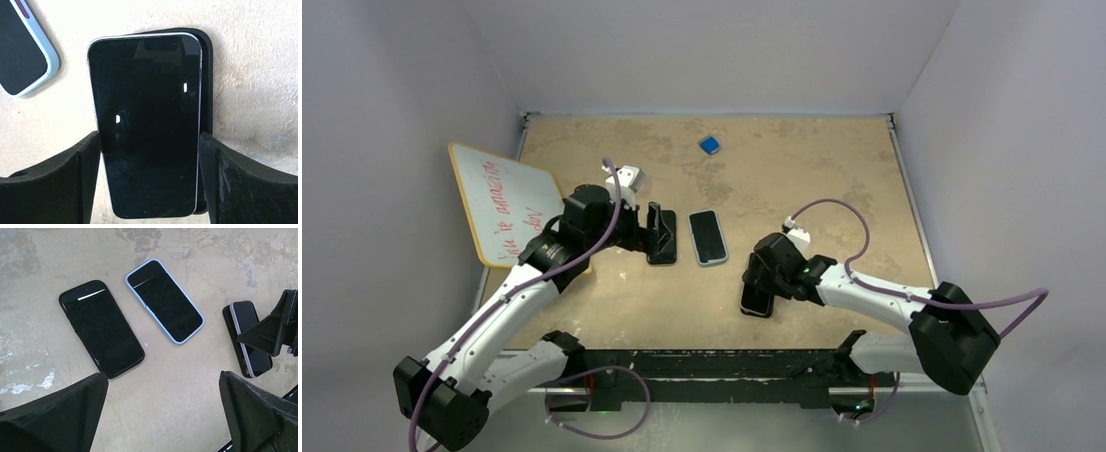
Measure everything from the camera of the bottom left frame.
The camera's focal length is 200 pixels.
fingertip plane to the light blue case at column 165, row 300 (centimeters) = 21.0
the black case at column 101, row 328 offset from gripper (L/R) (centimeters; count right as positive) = -10.6
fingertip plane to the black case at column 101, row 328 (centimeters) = 14.5
